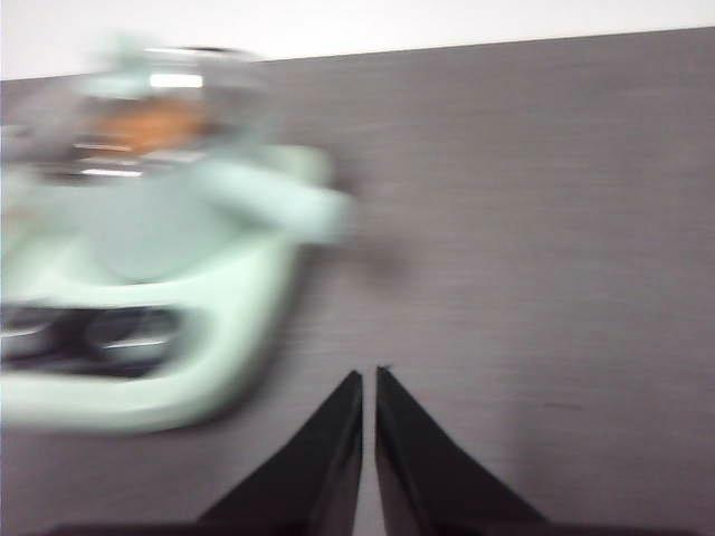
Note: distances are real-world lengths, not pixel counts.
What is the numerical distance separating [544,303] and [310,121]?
34.9 centimetres

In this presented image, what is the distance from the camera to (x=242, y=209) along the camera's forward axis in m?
0.28

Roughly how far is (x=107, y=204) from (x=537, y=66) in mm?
524

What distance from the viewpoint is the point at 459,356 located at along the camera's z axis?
1.074 feet

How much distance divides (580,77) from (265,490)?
624mm

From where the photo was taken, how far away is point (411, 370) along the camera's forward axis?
324mm

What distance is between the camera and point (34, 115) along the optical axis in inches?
26.13

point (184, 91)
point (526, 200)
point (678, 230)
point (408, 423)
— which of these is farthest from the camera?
point (526, 200)

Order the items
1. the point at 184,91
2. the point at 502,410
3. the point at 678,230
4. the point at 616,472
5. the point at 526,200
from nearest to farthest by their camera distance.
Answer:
the point at 616,472, the point at 502,410, the point at 184,91, the point at 678,230, the point at 526,200

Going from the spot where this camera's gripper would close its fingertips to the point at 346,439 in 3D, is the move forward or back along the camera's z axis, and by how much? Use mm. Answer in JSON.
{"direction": "back", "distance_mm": 34}

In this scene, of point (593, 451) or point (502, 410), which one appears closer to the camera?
point (593, 451)

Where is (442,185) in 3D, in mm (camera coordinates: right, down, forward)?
(70, -74, 461)

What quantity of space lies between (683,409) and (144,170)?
331mm

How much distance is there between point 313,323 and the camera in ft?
1.18

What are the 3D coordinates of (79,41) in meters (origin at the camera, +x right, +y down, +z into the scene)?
(-0.418, -0.328, 0.737)

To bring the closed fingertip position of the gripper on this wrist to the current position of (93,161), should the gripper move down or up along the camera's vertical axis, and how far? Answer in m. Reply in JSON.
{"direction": "up", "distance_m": 0.086}

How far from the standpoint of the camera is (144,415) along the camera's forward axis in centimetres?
26.5

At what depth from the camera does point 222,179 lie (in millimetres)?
290

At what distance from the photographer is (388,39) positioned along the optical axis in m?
0.68

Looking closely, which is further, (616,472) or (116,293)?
(116,293)

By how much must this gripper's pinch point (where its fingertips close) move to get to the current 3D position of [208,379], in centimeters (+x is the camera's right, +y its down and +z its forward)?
(-8.7, 3.2, 15.2)

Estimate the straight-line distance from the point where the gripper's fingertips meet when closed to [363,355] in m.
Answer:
0.21

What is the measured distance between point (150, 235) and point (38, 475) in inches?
6.10

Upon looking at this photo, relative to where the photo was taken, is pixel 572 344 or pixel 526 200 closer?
pixel 572 344

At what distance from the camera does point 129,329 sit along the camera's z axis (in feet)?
0.91

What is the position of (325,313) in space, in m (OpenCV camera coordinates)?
(-0.030, 0.034, 0.365)

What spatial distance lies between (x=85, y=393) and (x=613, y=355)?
308 millimetres
